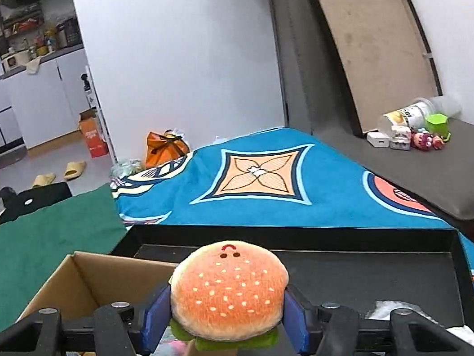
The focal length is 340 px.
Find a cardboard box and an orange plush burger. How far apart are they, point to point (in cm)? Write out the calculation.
Cardboard box: pixel (109, 278), depth ≈ 29.0 cm
Orange plush burger: pixel (228, 295), depth ≈ 11.8 cm
Offset across the image ≈ 11.3 cm
Depth offset = 29.0 − 11.8 = 17.2 cm
Straight-line distance = √(offset across the image² + depth offset²) = √(11.3² + 17.2²) = 20.6 cm
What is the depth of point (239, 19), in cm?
143.7
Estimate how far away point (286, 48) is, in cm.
150.7
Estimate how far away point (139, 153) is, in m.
1.576
